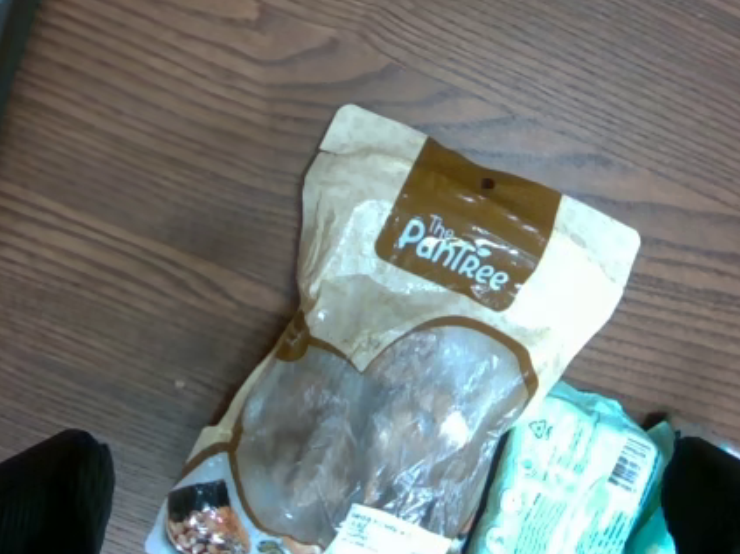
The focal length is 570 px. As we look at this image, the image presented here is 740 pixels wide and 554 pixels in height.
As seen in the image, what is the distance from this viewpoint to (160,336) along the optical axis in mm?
275

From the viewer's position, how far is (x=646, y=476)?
0.27m

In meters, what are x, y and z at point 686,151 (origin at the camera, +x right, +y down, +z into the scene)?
(0.161, -0.064, 0.283)

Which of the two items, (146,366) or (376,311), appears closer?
(376,311)

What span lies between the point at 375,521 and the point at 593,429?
0.11 metres

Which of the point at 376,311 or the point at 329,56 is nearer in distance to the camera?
the point at 376,311

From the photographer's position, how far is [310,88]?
0.27 m

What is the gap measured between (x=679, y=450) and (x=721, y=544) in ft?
0.05

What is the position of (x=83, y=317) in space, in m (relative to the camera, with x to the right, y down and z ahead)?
(-0.137, 0.019, 0.272)

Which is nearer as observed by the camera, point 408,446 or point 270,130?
point 408,446

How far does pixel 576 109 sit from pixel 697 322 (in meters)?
0.13

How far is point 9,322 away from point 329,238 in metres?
0.16

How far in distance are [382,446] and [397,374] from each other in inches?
1.24

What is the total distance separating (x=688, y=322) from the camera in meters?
0.29

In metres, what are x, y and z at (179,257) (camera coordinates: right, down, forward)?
(-0.091, -0.009, 0.273)

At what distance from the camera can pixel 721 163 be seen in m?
0.28

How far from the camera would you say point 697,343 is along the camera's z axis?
0.959ft

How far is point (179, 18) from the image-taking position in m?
0.26

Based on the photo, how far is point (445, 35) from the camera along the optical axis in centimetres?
27.2

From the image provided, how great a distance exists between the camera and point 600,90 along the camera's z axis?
0.28 meters

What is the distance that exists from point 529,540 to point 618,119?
21.0 cm
